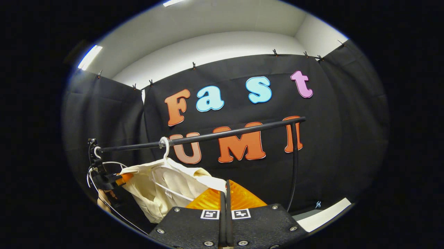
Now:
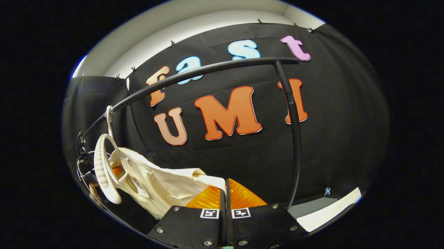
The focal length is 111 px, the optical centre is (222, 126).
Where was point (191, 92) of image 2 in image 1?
[210, 121]
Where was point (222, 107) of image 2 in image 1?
[236, 137]
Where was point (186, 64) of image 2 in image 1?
[207, 93]
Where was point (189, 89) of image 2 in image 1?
[209, 117]
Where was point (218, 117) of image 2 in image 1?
[231, 145]
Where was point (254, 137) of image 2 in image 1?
[258, 162]
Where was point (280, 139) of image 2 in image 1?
[278, 164]
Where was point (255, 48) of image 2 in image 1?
[268, 86]
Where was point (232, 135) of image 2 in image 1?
[241, 160]
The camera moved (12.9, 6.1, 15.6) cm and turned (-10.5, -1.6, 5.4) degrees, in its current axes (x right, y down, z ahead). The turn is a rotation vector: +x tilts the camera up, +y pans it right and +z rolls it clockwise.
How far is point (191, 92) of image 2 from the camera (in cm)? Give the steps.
Match in image 1: (210, 121)
Lens distortion: too large to triangulate
Estimated depth ≈ 70.6 cm
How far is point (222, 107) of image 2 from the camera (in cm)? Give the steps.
Match in image 1: (236, 137)
Lens distortion: small
Without the rotation = (236, 137) rotated by (10.5, 1.6, -5.4) degrees = (239, 115)
Disparity in x = 239 - 222 = 17 px
Pixels from centre = 239 - 222 = 17 px
Depth = (focal length × move right - pixels from centre × move ahead) / disparity = (111 × 12.9 - 17 × 15.6) / 17 = (1431.9 - 265.2) / 17 = 1166.7 / 17 = 68.6 cm
